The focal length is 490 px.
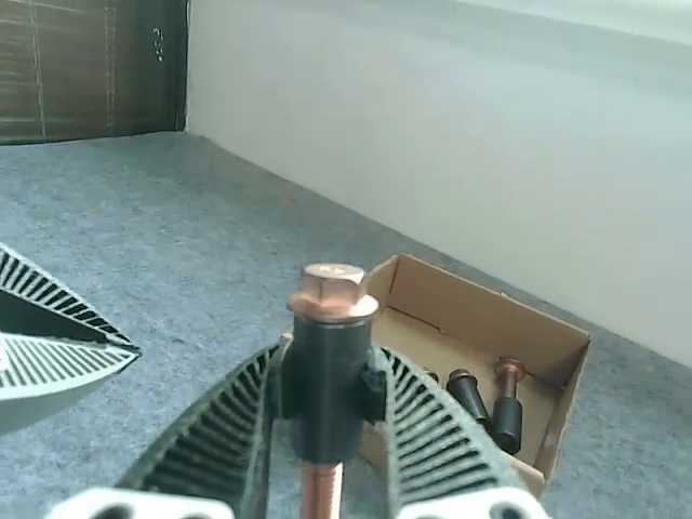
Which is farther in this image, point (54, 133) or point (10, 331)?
point (54, 133)

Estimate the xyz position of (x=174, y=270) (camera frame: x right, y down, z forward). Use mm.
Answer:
(-152, 9, 405)

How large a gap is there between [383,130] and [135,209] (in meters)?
0.270

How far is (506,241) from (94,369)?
0.405 meters

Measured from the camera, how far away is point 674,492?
0.289 meters

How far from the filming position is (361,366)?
4.34 inches

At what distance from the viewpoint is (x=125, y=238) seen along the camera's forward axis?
1.434 feet

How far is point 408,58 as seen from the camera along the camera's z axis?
493mm

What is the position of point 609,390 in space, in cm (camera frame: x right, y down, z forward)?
(18.8, 9.8, 36.7)

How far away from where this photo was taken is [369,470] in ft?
0.861

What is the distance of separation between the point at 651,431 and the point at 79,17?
0.753m

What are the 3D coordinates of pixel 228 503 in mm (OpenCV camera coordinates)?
(-20, 38, 76)

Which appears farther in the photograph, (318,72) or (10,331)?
(318,72)

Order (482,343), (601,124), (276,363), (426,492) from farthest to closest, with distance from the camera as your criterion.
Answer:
(601,124) → (482,343) → (276,363) → (426,492)

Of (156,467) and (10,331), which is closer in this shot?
(156,467)

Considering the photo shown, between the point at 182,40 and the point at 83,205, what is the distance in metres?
0.363

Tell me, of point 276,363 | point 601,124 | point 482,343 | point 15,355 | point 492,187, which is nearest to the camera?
point 276,363

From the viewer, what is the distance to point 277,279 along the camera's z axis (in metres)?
0.422

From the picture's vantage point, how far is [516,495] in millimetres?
74

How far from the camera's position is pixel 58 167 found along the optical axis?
551 mm

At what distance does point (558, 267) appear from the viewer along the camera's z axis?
458 mm

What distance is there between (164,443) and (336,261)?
1.274ft

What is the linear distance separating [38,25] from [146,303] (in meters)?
0.450
